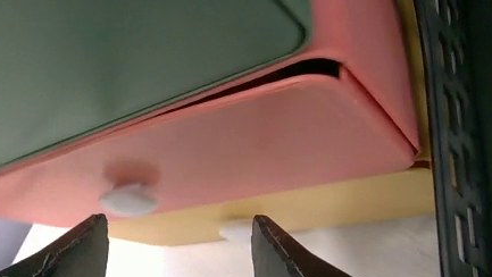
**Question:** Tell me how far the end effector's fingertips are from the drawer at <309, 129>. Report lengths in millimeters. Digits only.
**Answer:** 59

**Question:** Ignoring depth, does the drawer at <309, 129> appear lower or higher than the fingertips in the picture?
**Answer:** higher

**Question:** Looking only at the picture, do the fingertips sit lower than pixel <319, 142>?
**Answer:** yes

